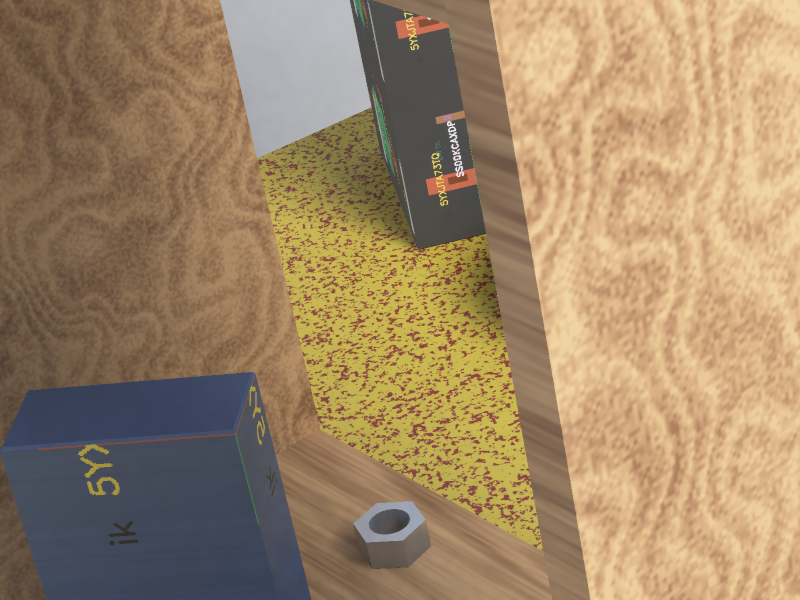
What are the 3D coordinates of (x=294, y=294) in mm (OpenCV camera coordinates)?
(-39, -2, 846)

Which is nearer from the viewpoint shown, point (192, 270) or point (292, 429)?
point (192, 270)

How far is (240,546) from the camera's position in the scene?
0.62 metres

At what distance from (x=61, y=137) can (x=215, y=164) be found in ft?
0.18

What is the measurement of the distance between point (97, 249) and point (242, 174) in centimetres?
5.4

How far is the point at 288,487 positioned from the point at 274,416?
0.083 feet

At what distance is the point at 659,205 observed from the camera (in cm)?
33.0

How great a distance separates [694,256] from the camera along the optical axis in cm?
33.8

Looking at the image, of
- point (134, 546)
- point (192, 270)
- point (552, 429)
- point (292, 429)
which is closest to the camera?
point (552, 429)

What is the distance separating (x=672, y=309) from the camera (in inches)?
13.34

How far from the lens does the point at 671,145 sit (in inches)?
12.91

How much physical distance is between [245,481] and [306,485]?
114mm

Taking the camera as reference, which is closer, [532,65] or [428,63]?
[532,65]

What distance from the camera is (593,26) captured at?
31.0cm

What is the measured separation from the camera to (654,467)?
0.35m

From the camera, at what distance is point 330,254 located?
34.15 inches

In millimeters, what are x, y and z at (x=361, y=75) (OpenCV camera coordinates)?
(-21, -121, 1232)

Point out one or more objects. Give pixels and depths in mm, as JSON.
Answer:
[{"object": "nut", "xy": [392, 535], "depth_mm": 672}]
